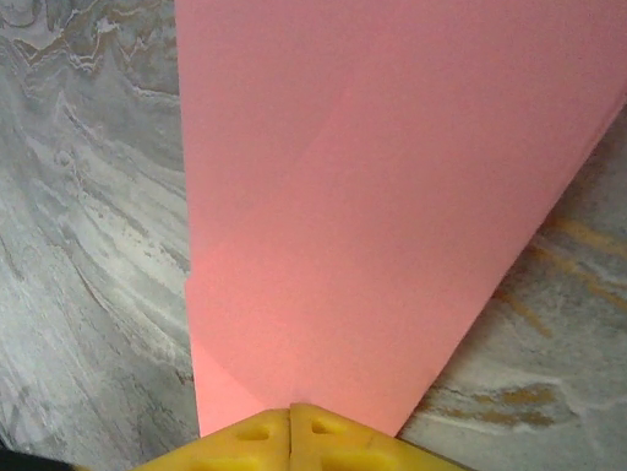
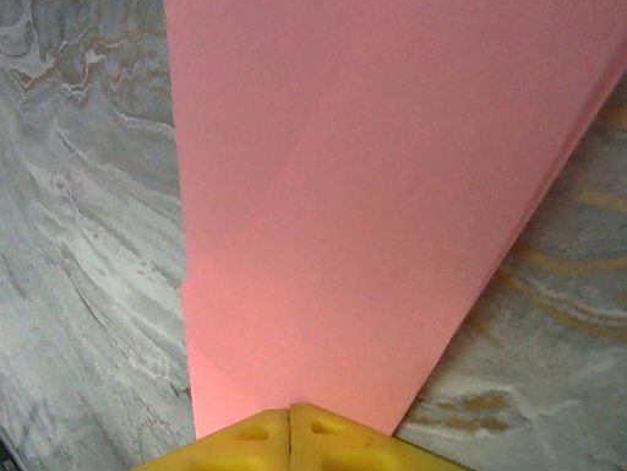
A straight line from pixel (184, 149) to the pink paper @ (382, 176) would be 5 cm long.
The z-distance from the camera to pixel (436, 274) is 7 cm.
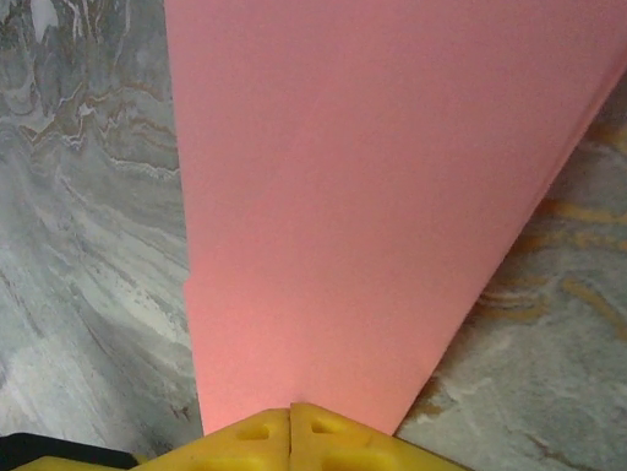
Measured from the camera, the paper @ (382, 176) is 7 cm away.
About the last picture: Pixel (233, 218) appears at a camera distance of 9 cm.
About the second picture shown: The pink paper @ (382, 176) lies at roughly 7 cm from the camera.
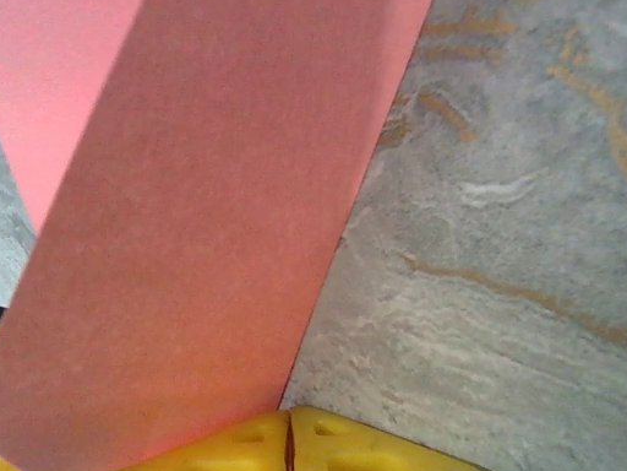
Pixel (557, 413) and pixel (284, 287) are 4 cm apart.
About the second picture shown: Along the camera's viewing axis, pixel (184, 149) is 10 cm out.
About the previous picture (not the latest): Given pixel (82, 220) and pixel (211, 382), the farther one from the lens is pixel (82, 220).
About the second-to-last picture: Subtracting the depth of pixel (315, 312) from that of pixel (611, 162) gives -3 cm.
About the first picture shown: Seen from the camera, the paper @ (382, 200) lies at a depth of 7 cm.
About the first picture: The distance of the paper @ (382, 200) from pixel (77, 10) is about 11 cm.
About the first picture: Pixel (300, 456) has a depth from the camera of 7 cm.
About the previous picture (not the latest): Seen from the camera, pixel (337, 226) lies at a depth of 7 cm.
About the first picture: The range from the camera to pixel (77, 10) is 12 cm.
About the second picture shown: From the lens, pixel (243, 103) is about 8 cm away.
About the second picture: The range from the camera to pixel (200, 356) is 11 cm.
